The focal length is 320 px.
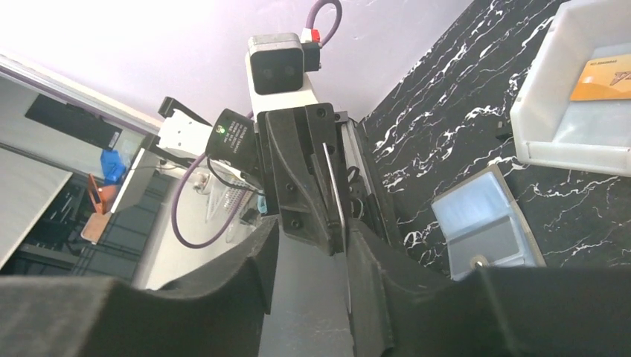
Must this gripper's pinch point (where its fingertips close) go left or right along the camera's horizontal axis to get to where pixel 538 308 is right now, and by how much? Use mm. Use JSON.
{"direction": "right", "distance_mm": 23}

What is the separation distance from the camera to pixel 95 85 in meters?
0.738

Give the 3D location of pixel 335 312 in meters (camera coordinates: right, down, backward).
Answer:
(0.037, 0.242, -0.598)

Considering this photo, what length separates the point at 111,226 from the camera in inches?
91.96

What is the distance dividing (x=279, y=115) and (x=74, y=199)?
304.8 cm

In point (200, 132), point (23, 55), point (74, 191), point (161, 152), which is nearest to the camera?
point (200, 132)

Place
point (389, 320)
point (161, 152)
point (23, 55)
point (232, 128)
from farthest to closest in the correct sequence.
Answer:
1. point (23, 55)
2. point (161, 152)
3. point (232, 128)
4. point (389, 320)

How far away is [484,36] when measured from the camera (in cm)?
56.8

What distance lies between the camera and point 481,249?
15.48 inches

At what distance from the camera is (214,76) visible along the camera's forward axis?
2.441ft

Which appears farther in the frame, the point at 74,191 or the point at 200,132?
the point at 74,191

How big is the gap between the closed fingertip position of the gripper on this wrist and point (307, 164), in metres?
0.094

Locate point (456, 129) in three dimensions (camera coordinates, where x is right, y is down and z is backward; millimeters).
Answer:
(234, -88, -535)

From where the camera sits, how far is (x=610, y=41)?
1.211 ft

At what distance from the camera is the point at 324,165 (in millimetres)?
233

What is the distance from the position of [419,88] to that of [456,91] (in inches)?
4.20

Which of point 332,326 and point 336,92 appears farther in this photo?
point 336,92

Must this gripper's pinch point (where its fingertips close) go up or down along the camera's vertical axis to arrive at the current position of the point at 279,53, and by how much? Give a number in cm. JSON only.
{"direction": "up", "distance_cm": 11.7}

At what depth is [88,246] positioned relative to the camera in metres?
2.190

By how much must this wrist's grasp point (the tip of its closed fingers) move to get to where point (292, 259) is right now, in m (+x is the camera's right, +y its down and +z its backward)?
(-0.059, 0.178, -0.674)

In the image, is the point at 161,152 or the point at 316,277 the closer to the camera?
the point at 161,152

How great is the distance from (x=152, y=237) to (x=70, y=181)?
905 mm

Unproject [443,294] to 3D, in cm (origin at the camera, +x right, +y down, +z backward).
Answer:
(1.7, 1.5, -4.3)

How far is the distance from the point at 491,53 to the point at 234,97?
21.70 inches

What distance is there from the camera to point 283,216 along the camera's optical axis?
25.4 centimetres

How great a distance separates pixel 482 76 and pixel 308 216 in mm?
457
